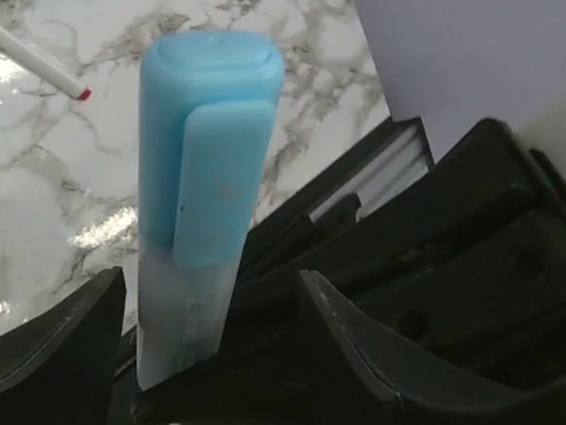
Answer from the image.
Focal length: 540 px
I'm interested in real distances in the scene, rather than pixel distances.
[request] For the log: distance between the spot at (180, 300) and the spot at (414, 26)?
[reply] 0.703 metres
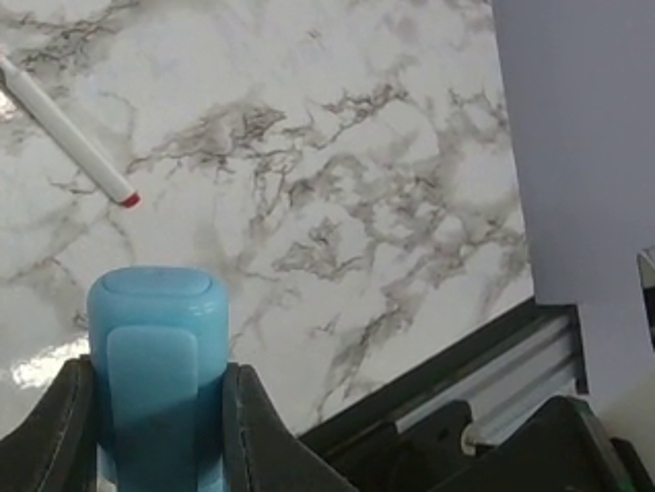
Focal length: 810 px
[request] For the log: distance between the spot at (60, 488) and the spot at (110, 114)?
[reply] 0.371 metres
